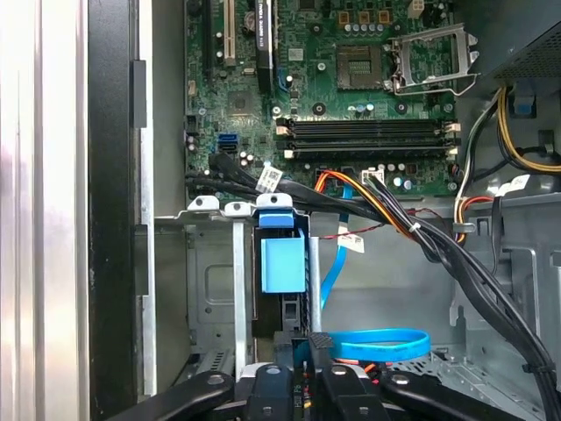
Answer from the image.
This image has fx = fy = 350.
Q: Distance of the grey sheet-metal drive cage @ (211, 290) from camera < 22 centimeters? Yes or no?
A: no
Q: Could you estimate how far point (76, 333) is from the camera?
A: 32.1 centimeters
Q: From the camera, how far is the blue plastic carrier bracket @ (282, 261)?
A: 16.7 centimeters
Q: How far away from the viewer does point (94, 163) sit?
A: 15.1 centimeters
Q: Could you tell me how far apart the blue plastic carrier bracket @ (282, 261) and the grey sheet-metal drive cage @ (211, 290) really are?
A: 17.1 centimeters
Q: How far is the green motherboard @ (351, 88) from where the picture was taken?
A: 31.3 centimeters
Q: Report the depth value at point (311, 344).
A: 14.5 centimeters
